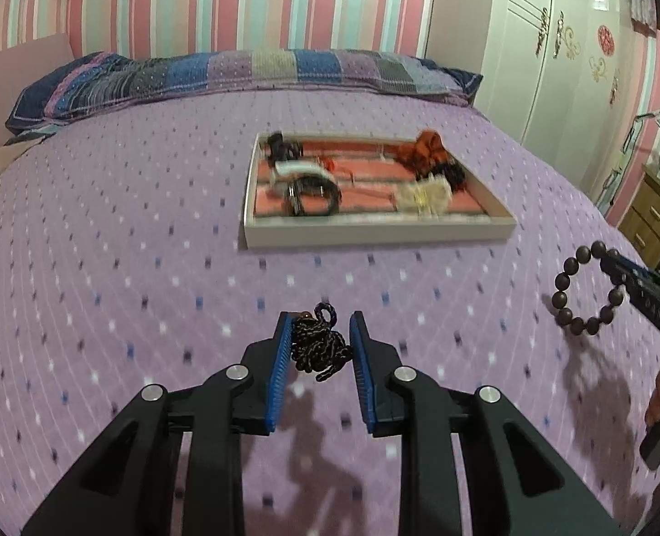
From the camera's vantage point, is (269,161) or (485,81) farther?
(485,81)

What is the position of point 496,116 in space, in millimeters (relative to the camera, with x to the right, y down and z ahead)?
(820, -717, 1047)

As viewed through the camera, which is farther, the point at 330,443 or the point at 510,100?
the point at 510,100

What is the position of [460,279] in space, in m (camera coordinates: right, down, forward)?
(0.134, 0.013, 0.267)

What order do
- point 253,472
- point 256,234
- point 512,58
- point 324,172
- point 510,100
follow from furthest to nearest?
point 510,100
point 512,58
point 324,172
point 256,234
point 253,472

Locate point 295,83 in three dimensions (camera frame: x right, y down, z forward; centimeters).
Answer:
(-11.7, -65.1, 83.9)

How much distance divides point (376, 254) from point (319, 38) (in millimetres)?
1553

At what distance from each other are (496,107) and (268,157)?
4.058 ft

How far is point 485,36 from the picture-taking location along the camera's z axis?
0.768 metres

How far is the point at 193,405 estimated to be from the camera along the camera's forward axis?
64 mm

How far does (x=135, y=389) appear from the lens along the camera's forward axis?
0.148 metres

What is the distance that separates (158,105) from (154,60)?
0.661m

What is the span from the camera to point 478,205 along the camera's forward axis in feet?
1.233

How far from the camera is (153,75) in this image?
714 mm

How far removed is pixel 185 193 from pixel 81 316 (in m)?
0.207

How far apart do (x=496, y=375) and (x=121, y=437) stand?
0.238m

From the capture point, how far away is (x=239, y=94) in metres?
0.771

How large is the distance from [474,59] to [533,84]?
36.8 centimetres

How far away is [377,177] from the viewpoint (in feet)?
1.293

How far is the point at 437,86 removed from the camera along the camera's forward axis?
95.5 centimetres

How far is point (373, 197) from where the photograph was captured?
356mm

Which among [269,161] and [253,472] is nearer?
[253,472]

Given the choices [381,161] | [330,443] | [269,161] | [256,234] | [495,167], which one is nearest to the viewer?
[330,443]
